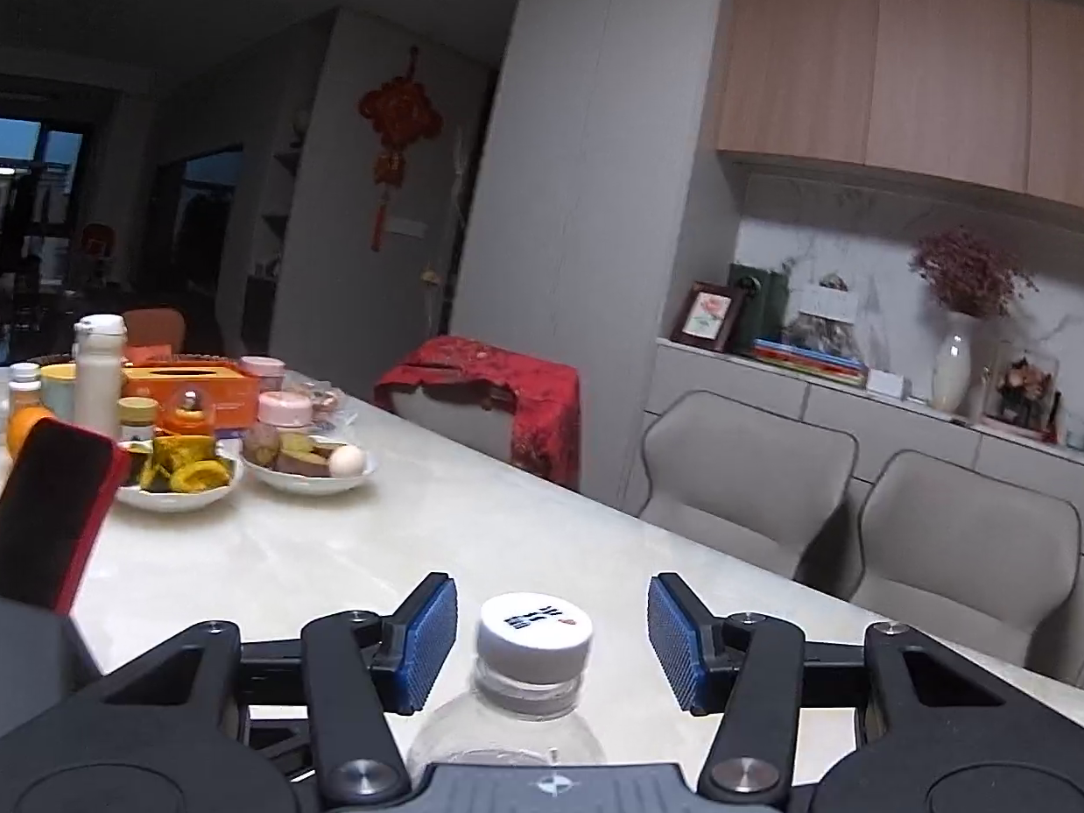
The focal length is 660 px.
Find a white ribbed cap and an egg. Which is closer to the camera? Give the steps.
White ribbed cap: pixel (532, 638), depth ≈ 13.8 cm
Egg: pixel (348, 460), depth ≈ 70.1 cm
Comparison: 13.8 < 70.1
Answer: white ribbed cap
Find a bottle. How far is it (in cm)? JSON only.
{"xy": [517, 717], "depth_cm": 14.0}
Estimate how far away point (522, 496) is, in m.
0.86
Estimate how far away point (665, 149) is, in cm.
156.8
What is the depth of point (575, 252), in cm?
174.9
